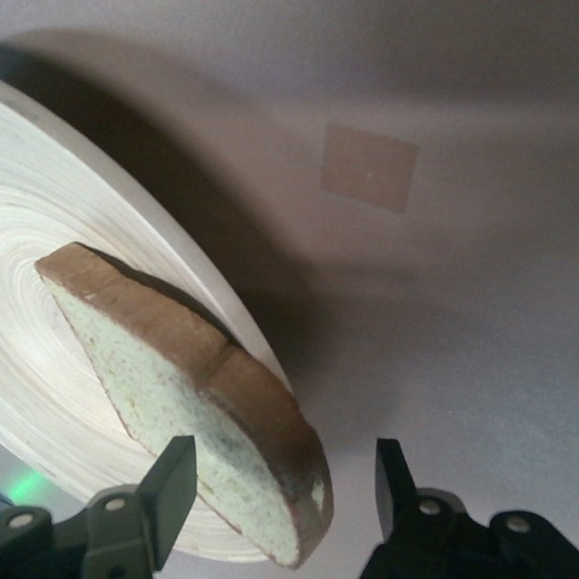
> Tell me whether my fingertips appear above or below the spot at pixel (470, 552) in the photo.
Above.
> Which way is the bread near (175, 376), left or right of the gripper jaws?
Left.
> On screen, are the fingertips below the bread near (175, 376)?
Yes.
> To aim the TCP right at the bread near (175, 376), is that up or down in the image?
Up.
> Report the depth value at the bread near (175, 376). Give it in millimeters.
154 millimeters.
